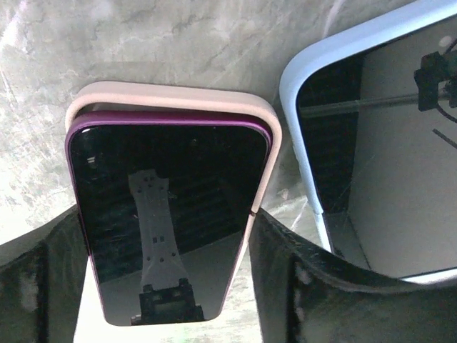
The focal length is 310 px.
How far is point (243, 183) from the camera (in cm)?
11.6
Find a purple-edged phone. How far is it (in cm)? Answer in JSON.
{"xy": [166, 167], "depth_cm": 10.9}
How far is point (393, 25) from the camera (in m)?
0.082
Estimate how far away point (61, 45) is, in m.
0.098
